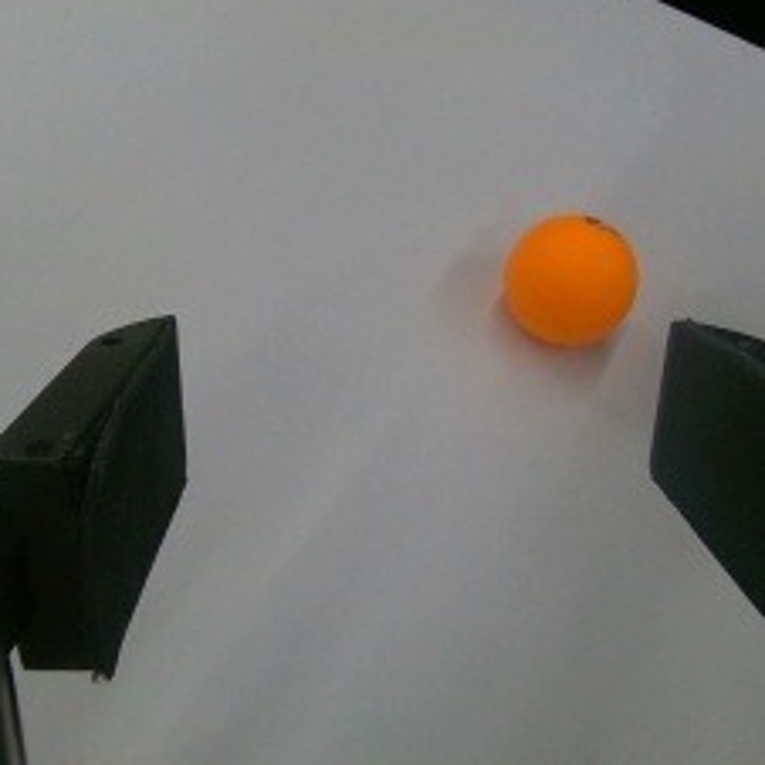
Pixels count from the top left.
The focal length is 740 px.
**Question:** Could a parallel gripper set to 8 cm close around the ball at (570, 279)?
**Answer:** yes

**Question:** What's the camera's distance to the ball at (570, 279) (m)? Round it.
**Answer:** Roughly 0.21 m from the viewpoint.

